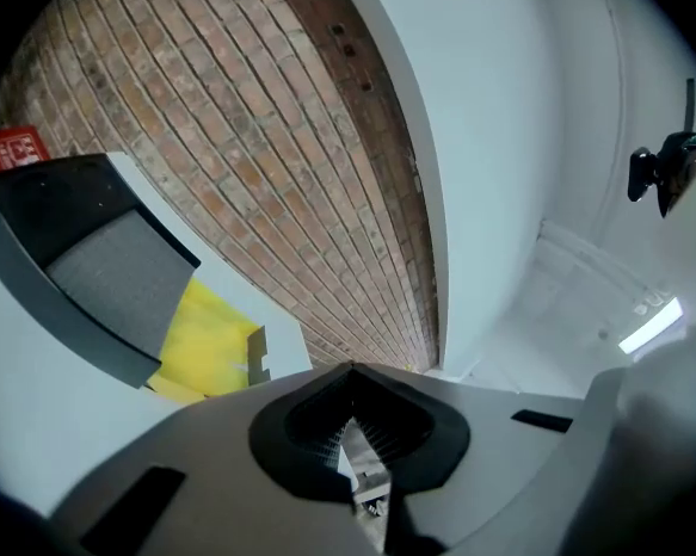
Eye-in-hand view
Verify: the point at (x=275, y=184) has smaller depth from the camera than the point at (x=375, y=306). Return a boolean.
True
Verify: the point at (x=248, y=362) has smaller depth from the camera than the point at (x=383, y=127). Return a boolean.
True
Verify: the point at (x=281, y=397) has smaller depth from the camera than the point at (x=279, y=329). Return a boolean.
True
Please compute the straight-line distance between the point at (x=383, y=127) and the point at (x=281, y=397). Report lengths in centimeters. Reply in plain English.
Measured in 3D, the distance from the point at (x=383, y=127) to the point at (x=281, y=397) is 63 cm.
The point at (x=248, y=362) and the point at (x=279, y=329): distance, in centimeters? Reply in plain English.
The actual distance between the point at (x=248, y=362) and the point at (x=279, y=329) is close to 21 cm.
